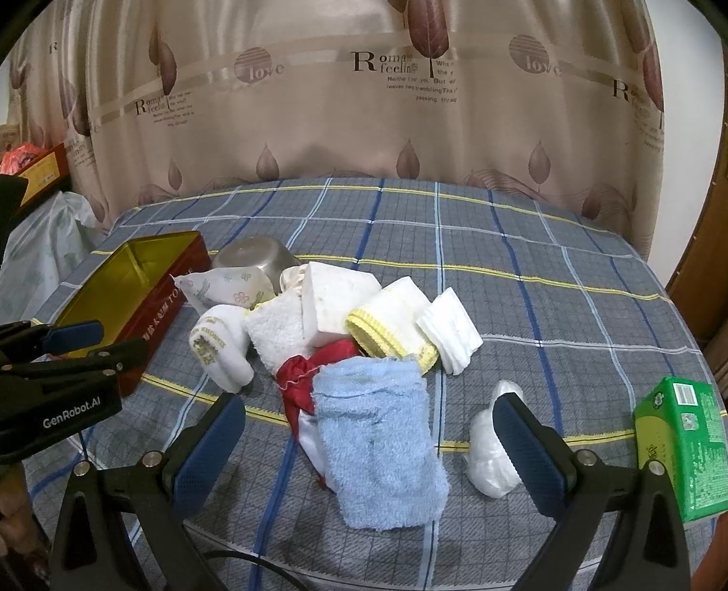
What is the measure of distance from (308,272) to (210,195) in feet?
1.622

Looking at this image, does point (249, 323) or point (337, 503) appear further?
point (249, 323)

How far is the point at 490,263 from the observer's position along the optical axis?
358mm

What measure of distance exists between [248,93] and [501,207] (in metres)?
0.533

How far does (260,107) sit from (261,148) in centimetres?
9.2

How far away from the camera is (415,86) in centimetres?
40.3

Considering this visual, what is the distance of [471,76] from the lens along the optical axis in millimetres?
390

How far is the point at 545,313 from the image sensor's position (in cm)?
28.9

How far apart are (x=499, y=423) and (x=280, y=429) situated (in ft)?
0.544

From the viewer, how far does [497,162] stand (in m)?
0.491

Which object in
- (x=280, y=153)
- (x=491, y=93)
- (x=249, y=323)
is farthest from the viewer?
(x=280, y=153)

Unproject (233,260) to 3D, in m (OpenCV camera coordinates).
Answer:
(-0.146, -0.040, 0.309)

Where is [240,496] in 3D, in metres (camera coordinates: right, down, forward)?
(-0.086, 0.136, 0.155)

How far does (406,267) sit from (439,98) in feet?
1.017

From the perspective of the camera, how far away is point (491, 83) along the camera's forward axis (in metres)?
0.393

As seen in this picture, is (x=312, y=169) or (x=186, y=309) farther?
(x=312, y=169)

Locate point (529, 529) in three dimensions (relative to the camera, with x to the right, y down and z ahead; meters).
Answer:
(0.110, 0.154, 0.126)

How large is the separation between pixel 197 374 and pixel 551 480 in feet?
0.910

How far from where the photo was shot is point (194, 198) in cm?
59.1

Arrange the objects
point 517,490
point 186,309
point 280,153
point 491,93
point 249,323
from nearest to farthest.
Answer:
1. point 517,490
2. point 249,323
3. point 186,309
4. point 491,93
5. point 280,153

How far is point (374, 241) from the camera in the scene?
0.403 m

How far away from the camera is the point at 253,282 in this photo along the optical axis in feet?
0.794
